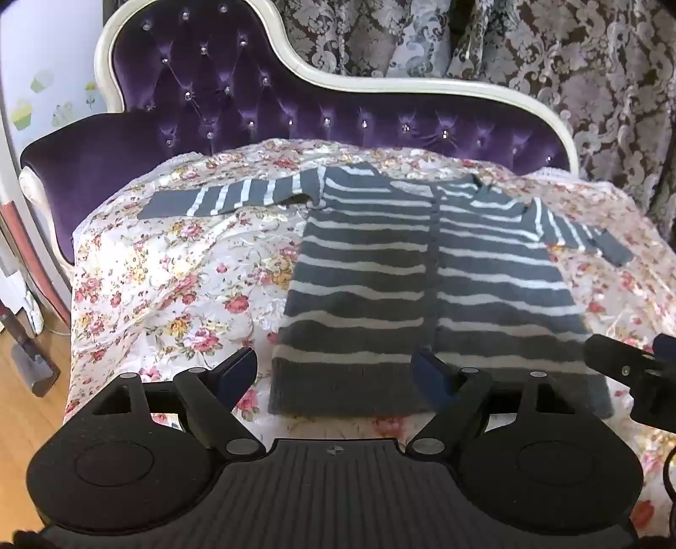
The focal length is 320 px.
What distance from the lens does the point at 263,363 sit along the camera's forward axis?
0.242 metres

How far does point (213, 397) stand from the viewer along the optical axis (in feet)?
0.263

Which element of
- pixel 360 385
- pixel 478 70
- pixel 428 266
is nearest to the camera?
pixel 360 385

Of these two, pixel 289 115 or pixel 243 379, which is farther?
pixel 289 115

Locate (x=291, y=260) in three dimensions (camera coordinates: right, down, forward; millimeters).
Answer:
(-45, -23, 336)

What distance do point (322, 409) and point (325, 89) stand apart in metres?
0.698

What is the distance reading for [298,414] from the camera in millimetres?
208

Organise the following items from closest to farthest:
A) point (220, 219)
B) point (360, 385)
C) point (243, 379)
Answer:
point (243, 379), point (360, 385), point (220, 219)

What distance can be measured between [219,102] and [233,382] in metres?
0.741

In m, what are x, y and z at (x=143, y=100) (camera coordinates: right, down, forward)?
(-0.445, -0.425, 0.544)

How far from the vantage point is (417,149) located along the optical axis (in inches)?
24.75

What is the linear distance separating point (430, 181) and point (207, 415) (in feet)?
1.777

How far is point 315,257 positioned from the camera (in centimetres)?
33.4

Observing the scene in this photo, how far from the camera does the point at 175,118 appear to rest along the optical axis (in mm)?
611

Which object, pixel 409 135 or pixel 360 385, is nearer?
pixel 360 385

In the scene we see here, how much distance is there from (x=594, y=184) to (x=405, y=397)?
2.649ft

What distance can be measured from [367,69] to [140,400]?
79.5 cm

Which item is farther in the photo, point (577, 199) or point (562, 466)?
point (577, 199)

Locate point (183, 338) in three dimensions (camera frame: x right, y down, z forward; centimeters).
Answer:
(-12.9, 4.9, 24.7)

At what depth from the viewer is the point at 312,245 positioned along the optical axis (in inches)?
13.66

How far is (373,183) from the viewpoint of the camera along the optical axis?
47.3cm

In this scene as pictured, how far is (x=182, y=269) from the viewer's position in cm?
36.4

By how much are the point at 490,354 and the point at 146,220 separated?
0.479 metres
